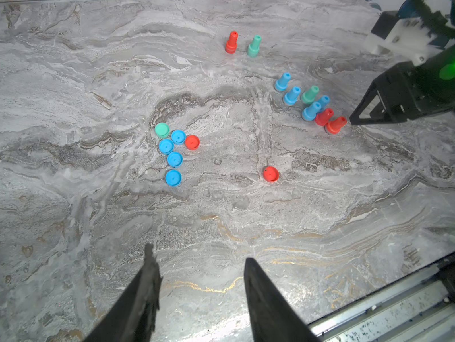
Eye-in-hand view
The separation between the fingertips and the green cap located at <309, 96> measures 16.3 in.
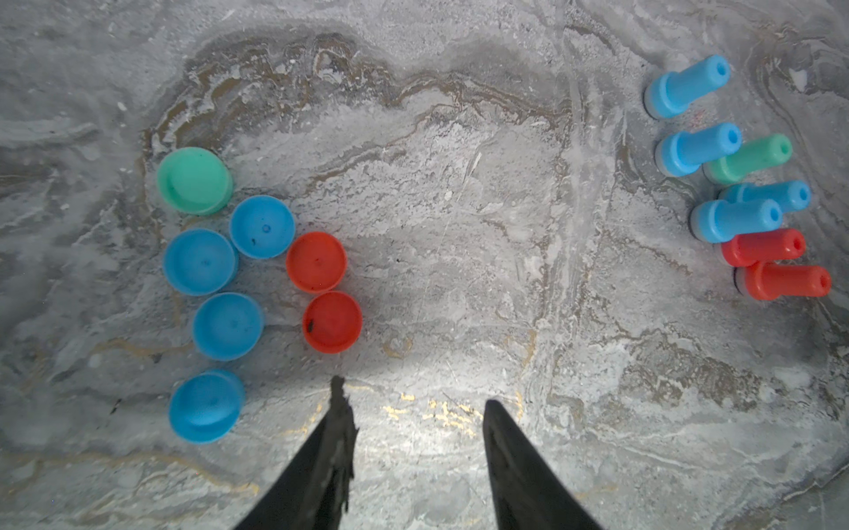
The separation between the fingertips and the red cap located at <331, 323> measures 2.4 in.
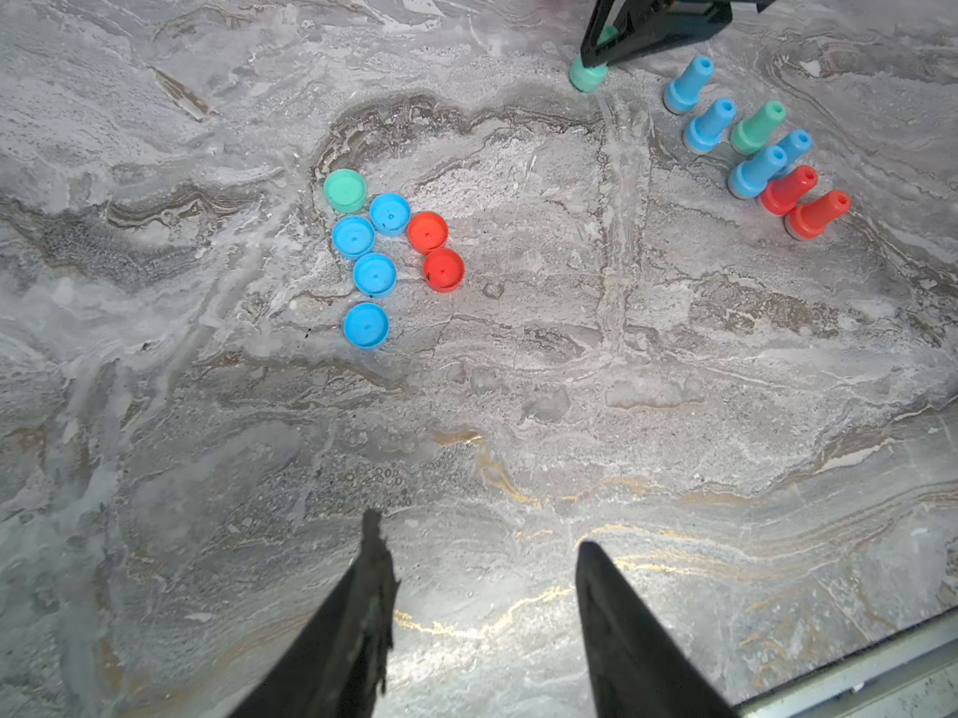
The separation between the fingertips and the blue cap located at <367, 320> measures 6.9 in.
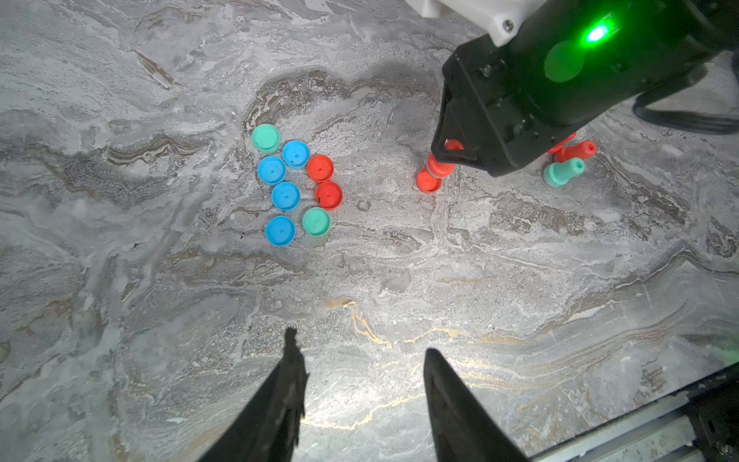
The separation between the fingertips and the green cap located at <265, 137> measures 8.9 in.
